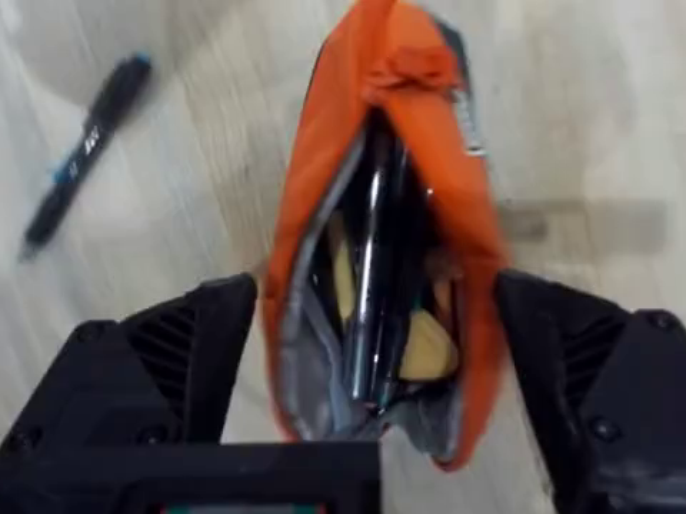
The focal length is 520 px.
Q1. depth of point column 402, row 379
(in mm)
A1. 275 mm

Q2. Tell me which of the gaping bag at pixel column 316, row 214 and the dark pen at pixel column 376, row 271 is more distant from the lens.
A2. the dark pen

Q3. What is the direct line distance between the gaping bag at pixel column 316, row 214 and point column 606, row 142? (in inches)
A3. 6.9 in

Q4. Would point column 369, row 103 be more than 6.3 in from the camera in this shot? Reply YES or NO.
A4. YES

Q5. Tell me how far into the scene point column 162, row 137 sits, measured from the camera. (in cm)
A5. 31.3 cm

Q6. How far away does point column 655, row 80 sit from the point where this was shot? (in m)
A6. 0.268 m

